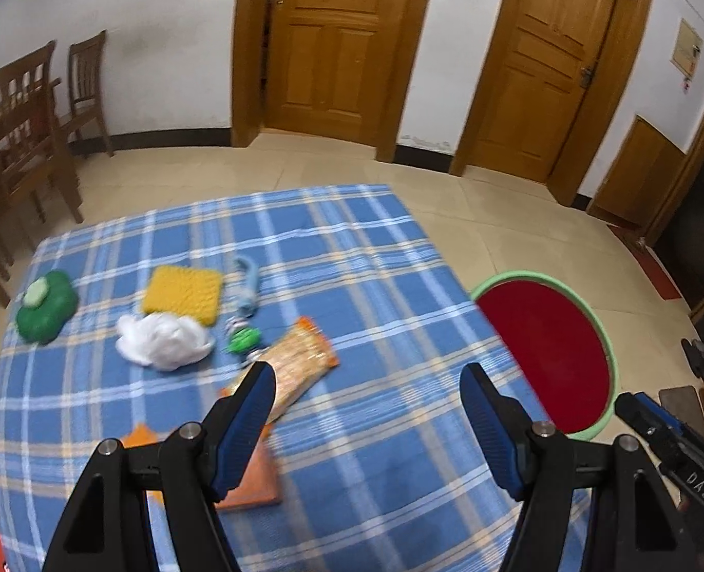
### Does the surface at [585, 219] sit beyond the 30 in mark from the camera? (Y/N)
Y

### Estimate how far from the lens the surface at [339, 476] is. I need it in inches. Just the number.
7.7

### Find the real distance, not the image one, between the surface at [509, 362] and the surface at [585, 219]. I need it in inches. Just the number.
87.2

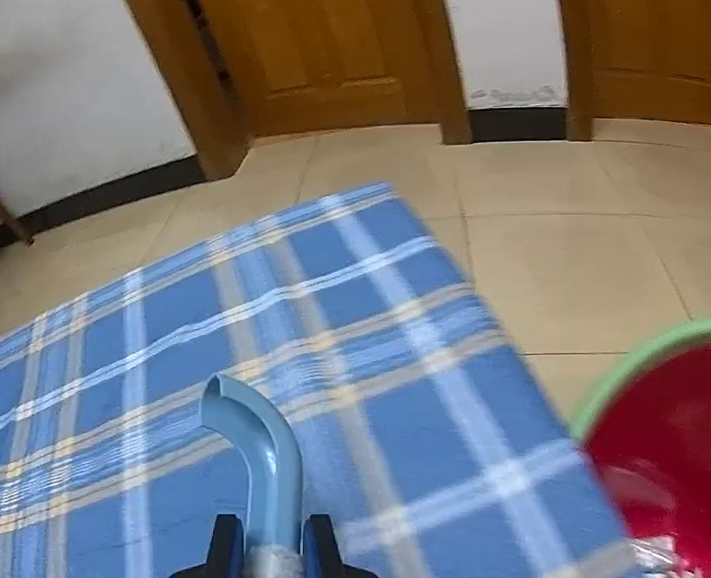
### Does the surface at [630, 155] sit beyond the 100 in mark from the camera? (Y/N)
N

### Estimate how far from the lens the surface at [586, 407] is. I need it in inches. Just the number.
8.9

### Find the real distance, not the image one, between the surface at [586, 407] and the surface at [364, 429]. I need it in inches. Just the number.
4.6

